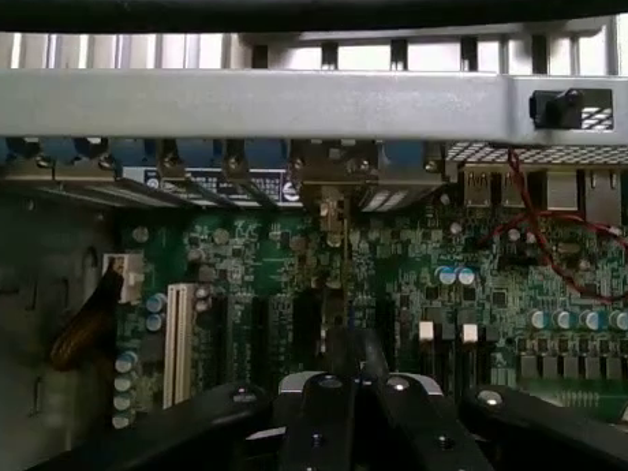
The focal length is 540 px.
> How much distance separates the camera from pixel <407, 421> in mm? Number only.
99
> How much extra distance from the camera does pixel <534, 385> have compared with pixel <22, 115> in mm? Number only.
145
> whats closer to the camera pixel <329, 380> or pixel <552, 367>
pixel <329, 380>
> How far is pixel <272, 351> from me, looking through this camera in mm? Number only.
274
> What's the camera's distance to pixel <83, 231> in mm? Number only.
254
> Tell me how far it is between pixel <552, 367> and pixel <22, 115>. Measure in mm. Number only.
253
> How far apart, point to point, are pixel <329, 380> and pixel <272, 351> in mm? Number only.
155
